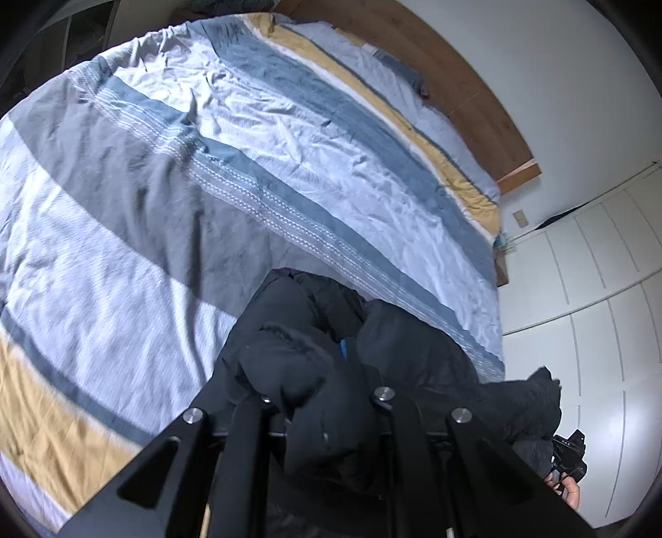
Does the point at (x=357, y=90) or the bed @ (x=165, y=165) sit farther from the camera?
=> The point at (x=357, y=90).
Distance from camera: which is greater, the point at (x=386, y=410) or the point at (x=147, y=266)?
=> The point at (x=147, y=266).
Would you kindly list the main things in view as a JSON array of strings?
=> ["bed", "striped bedding", "wooden headboard", "black puffer jacket", "white wall", "white panelled surface", "gripper", "hand", "black handheld device"]
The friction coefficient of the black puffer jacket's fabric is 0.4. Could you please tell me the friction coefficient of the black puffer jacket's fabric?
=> The friction coefficient of the jacket's fabric is 0.4.
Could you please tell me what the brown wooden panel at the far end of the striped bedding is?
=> It is the headboard of the bed.
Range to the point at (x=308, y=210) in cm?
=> 45.6 cm.
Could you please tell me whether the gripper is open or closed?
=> Closed on dark fabric
